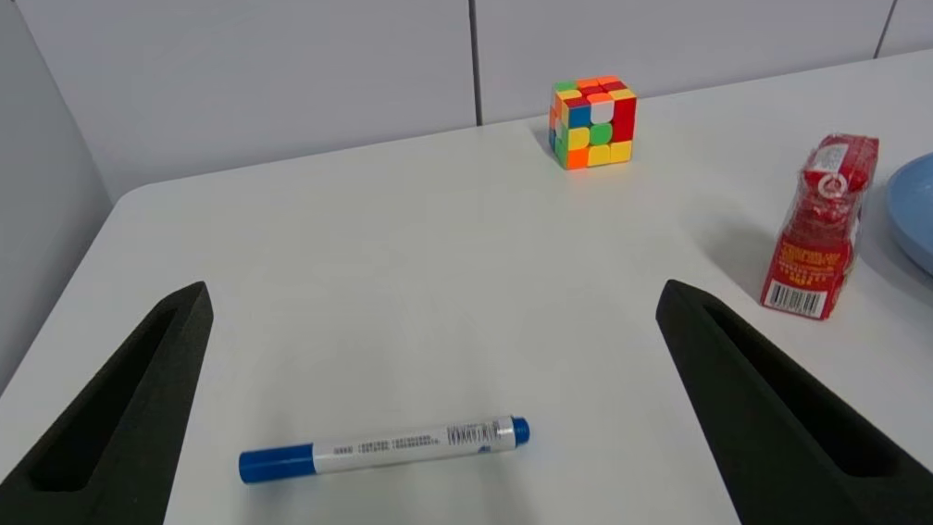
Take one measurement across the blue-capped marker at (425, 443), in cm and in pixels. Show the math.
Actual size: about 14.5 cm
Edge pixels: (238, 468), (530, 430)
Apparent size = sqrt((530 - 238)^2 + (468 - 430)^2) = 294 px
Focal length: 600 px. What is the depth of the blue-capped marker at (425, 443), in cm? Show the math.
Depth = focal length * actual size / apparent size = 600 * 14.5 / 294 = 29.6 cm
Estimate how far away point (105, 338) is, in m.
0.42
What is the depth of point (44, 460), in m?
0.08
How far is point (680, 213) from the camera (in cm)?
43.7
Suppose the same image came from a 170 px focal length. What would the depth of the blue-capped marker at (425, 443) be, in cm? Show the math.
Depth = focal length * actual size / apparent size = 170 * 14.5 / 294 = 8.4 cm
